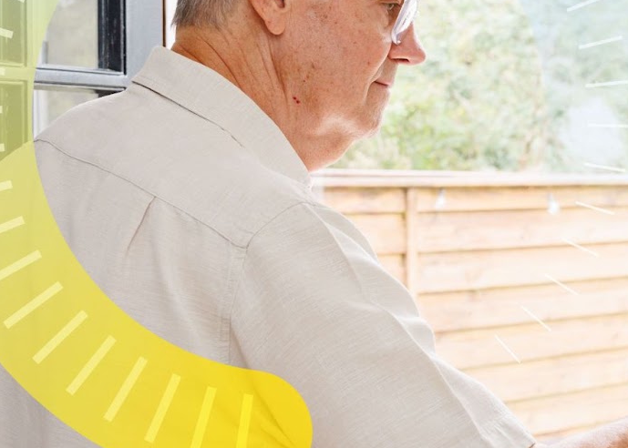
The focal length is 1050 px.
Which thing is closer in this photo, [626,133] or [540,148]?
[626,133]

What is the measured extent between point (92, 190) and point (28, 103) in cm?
62

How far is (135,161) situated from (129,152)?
0.01m

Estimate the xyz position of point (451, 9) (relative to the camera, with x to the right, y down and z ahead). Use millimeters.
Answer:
(561, -875, 4214)

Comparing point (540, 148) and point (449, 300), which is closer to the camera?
point (449, 300)

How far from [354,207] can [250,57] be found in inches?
80.7

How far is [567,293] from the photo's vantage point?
2.78 meters

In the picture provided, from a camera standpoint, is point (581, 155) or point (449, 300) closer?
point (581, 155)

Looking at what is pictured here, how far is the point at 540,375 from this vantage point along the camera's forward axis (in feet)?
11.5

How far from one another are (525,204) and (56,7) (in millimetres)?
1875

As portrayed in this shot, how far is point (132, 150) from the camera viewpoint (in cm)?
85

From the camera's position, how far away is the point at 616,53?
111 centimetres

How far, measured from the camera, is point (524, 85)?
13.4 ft

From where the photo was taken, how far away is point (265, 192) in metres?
0.79

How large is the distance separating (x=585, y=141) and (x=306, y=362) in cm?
52

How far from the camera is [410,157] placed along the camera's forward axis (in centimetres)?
453

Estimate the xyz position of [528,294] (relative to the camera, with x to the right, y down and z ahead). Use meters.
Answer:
(0.70, 0.23, 3.48)

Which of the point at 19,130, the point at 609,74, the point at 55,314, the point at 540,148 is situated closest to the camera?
the point at 55,314

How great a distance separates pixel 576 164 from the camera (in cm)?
118

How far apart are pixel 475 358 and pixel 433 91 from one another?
140cm

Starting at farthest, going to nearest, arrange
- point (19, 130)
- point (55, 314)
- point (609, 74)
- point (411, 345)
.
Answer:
1. point (19, 130)
2. point (609, 74)
3. point (55, 314)
4. point (411, 345)

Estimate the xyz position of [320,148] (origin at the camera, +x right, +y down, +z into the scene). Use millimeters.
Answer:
(6, -75, 1027)

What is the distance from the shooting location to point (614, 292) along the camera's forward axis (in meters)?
3.00
